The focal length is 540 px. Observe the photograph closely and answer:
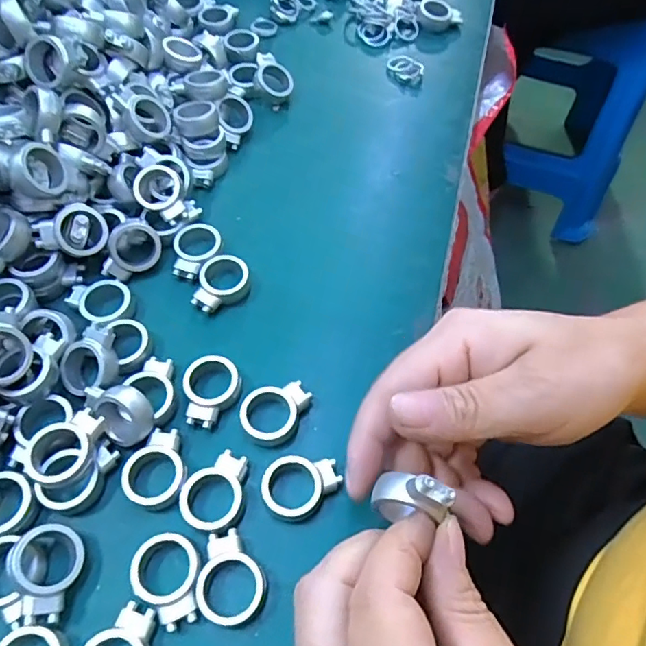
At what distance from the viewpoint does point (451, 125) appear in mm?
362

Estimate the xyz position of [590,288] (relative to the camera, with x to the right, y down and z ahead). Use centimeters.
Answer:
(62.2, -8.0, 124.4)

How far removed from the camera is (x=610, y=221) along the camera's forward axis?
1.166m

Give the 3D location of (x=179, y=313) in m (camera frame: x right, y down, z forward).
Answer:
(-0.075, -0.005, 0.279)

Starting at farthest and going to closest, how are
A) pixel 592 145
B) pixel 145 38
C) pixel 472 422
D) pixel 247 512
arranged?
pixel 592 145 → pixel 145 38 → pixel 247 512 → pixel 472 422

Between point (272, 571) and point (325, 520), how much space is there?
2.9 cm

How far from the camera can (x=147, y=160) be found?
1.003 ft

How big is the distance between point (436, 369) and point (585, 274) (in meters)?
1.183

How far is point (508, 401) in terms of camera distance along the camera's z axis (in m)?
0.190

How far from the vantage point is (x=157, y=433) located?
0.237 meters

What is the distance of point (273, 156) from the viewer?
13.69 inches

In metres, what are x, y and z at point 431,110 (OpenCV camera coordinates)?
(0.075, -0.147, 0.370)

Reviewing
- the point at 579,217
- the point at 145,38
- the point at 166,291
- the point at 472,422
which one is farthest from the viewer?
the point at 579,217

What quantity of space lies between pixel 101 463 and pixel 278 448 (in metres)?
0.076

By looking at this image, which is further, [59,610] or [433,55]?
[433,55]

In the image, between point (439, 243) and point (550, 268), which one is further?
point (550, 268)

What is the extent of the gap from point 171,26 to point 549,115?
1.176m

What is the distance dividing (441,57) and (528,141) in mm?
1110

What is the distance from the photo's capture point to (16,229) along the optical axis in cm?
25.9

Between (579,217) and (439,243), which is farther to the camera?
(579,217)

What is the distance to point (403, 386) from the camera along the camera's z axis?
0.202 meters

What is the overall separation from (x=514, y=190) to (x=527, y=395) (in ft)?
3.493

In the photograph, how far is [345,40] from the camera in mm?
406
